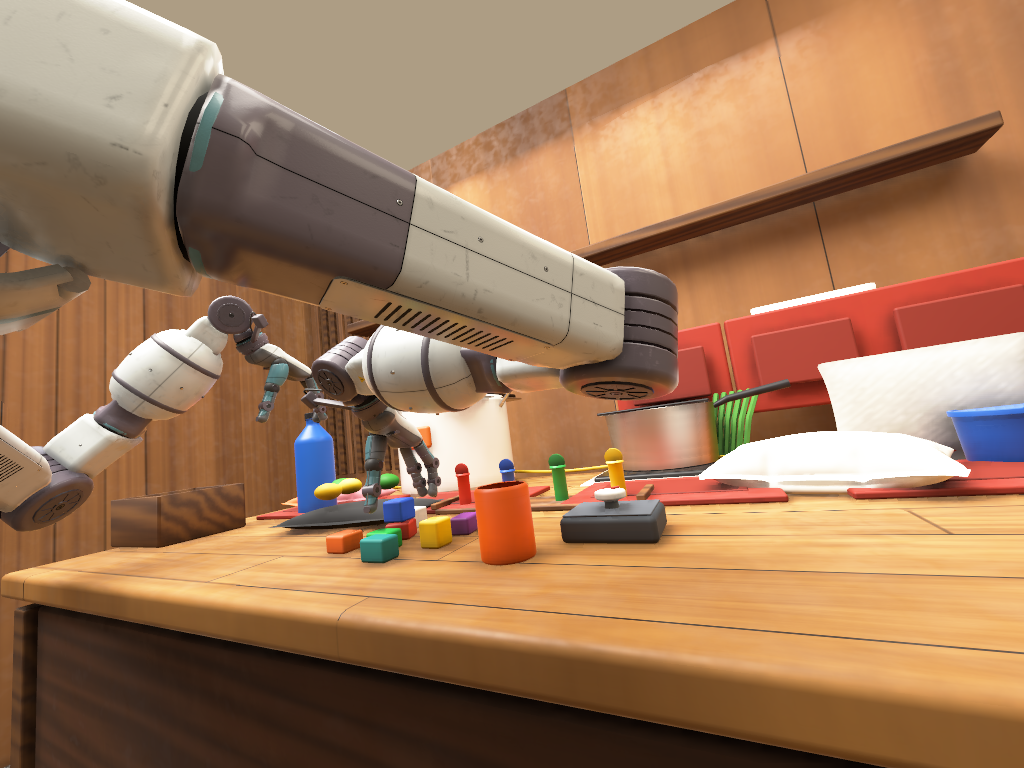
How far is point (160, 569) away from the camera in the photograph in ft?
2.362

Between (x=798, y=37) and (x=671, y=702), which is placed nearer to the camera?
(x=671, y=702)

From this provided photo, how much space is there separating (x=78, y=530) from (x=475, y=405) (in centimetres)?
171.5

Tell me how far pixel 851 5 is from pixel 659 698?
7.199 ft

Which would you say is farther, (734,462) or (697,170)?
(697,170)

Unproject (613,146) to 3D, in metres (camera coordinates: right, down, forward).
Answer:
(0.444, -1.040, 1.766)

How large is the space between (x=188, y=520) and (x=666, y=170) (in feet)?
6.549

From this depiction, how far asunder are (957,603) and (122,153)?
554 millimetres

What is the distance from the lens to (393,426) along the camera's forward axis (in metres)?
0.696

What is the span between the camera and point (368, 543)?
58.5cm

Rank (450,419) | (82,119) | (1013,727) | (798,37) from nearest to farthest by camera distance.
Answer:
(82,119)
(1013,727)
(450,419)
(798,37)

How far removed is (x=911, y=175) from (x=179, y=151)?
192.1 cm

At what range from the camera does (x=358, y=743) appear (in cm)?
42.5

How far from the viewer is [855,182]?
51.24 inches

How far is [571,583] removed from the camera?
16.25 inches

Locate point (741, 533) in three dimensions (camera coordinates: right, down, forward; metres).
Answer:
(0.287, 0.187, 0.504)

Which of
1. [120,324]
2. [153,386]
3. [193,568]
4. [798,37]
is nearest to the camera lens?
[193,568]

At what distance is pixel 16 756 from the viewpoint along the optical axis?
31.32 inches

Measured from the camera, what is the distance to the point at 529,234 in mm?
312

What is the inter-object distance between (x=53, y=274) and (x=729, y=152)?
1.917 m

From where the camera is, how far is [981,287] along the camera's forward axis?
3.332 feet

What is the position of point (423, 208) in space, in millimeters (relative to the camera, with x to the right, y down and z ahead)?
(-57, -114, 261)

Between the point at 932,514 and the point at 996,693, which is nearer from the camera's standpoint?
the point at 996,693
